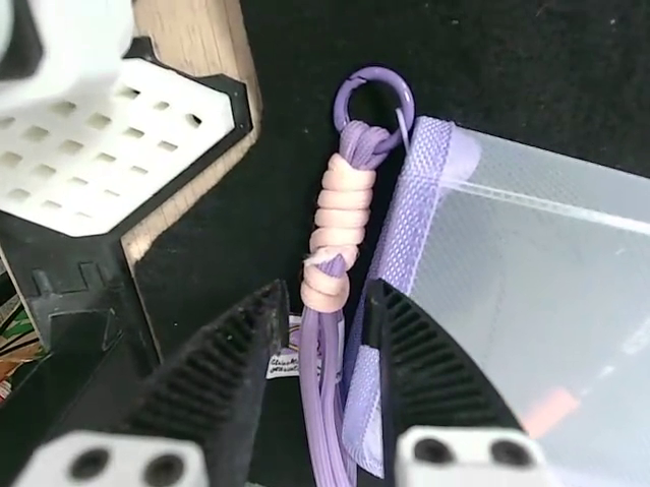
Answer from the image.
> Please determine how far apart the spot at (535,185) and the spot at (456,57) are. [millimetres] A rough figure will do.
46 millimeters.
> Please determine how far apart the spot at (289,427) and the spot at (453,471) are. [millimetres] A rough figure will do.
122 millimeters.
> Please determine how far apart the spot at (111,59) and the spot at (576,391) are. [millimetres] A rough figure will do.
186 millimeters.
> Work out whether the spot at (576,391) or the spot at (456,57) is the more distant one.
The spot at (576,391).
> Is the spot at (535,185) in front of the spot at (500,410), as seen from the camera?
Nope.
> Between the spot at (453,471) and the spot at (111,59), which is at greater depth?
The spot at (111,59).
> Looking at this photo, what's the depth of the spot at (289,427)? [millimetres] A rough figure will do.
184 millimeters.
